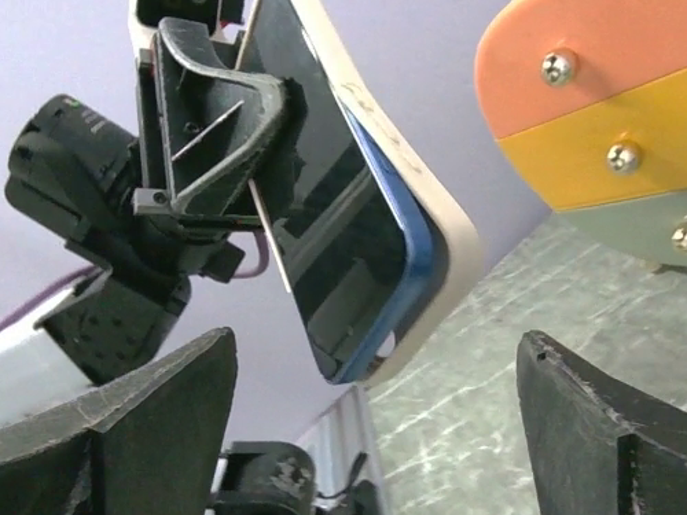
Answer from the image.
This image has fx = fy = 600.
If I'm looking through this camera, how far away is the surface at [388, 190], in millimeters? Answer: roughly 159 mm
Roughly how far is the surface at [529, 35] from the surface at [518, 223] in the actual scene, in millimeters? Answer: roughly 386 mm
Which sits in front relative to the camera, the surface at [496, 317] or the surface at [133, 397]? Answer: the surface at [133, 397]
